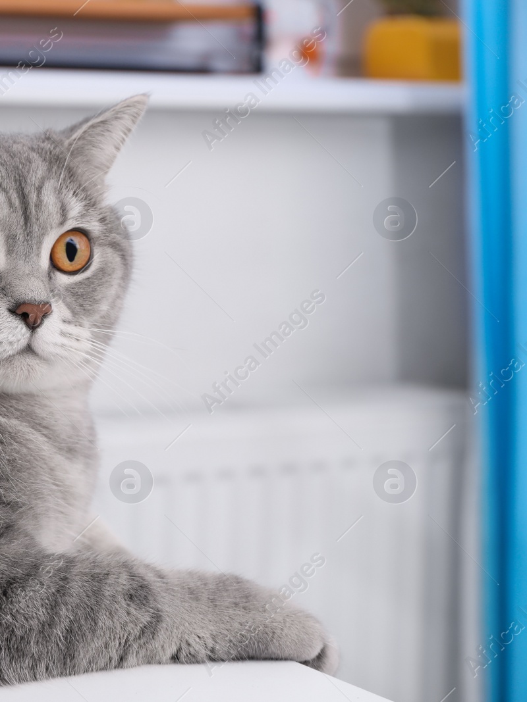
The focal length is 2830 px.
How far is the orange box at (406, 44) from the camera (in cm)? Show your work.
Edge pixels: (364, 48), (460, 48)
Real span: about 4.6 cm
Span in the image = 460 - 364 = 96 px
Depth = focal length * real span / span in the image = 2830 * 4.6 / 96 = 135.6 cm
